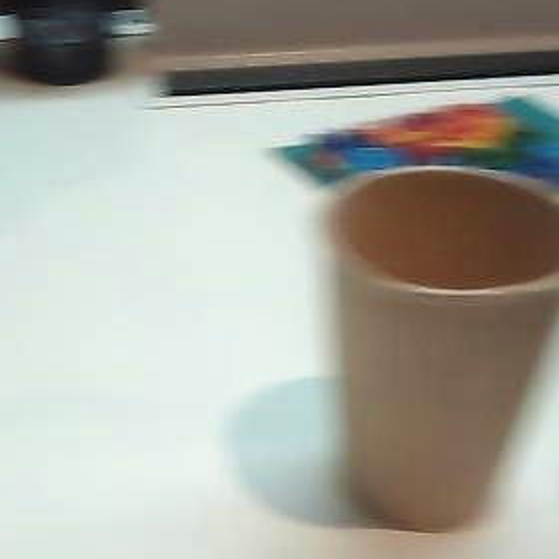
The paper cup @ (448, 340): how long? I need it in cm. Format: JSON -> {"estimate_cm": 11}
What would you say the width of the paper cup @ (448, 340) is? I need it in cm. Format: JSON -> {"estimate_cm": 6}
